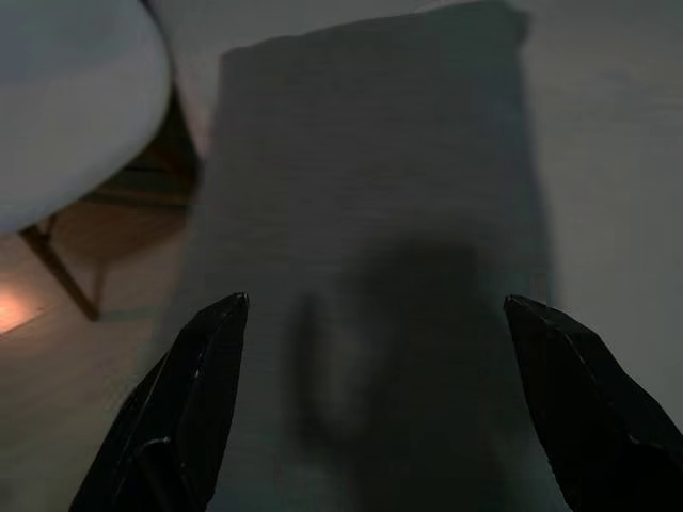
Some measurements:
As far as I can tell, the pillow at [374, 213] is 24 cm from the camera.
As far as I can tell, point [583, 396] is 8 cm from the camera.
As far as I can tell, point [56, 357] is 85 cm from the camera.
As far as I can tell, point [73, 188] is 51 cm from the camera.
As far as I can tell, point [543, 410] is 9 cm from the camera.
As far as I can tell, point [131, 286] is 87 cm from the camera.
distance from point [146, 394] to the pillow at [374, 213] is roughly 18 cm
